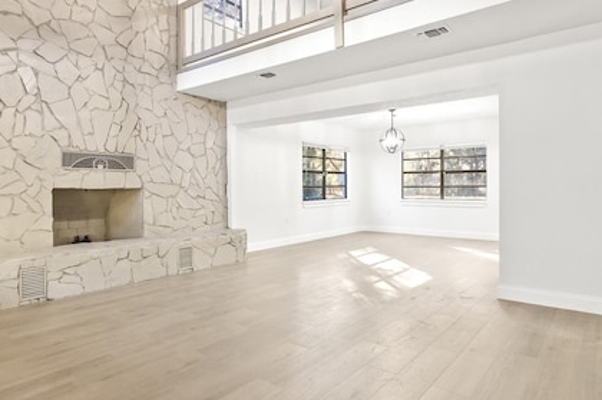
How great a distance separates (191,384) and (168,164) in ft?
12.7

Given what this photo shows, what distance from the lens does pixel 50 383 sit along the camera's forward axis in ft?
7.30

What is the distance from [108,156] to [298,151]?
153 inches

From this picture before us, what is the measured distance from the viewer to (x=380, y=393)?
212 cm

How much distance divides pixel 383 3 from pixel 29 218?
4.17m

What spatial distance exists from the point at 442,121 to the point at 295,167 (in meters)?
3.50

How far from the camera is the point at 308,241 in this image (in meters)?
8.01

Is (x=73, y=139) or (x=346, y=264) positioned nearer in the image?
(x=73, y=139)

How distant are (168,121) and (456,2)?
393 centimetres

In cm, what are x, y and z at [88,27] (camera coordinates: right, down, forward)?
(-253, -205, 469)

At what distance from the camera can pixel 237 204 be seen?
6.55 m

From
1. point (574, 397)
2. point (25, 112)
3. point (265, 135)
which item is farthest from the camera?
point (265, 135)

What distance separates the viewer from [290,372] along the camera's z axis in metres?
2.34

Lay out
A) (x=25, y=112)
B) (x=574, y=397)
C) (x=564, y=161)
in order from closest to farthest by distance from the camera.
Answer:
1. (x=574, y=397)
2. (x=564, y=161)
3. (x=25, y=112)

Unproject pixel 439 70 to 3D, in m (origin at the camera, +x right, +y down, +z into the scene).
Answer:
(1.43, -1.34, 4.16)

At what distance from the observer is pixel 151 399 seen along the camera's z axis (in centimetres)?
207

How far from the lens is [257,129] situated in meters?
6.95

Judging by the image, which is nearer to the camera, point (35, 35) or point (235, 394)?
point (235, 394)

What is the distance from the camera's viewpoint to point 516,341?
2.79 metres

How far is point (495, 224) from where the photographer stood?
824cm

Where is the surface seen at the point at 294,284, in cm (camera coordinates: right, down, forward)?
(-8, 93, 445)

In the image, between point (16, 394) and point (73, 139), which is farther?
point (73, 139)

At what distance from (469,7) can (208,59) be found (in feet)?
10.6
